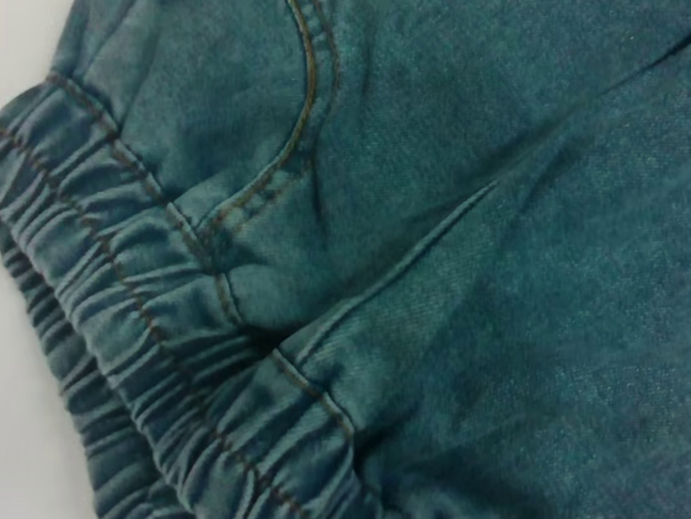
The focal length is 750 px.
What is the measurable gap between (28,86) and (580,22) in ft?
0.581

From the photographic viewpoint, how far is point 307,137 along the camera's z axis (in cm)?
23.6

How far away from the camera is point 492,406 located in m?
0.214

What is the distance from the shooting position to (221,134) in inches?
9.24

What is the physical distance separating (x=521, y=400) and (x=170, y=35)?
6.09 inches

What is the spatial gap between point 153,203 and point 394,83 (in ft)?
0.277

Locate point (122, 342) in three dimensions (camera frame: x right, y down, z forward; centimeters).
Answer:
(-6.3, 2.3, 21.1)

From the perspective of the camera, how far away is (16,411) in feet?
0.733

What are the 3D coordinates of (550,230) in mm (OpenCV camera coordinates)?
(62, -9, 226)

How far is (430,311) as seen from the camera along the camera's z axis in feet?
0.712

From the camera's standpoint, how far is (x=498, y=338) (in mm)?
220

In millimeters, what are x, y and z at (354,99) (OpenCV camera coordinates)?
(3, -51, 239)

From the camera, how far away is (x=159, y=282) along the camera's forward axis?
21.7 cm

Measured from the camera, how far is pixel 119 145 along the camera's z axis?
0.751ft

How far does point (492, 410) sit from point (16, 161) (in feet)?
0.517

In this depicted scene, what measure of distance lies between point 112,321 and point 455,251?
0.332 ft

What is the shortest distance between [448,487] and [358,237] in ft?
0.254

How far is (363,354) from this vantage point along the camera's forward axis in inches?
8.36
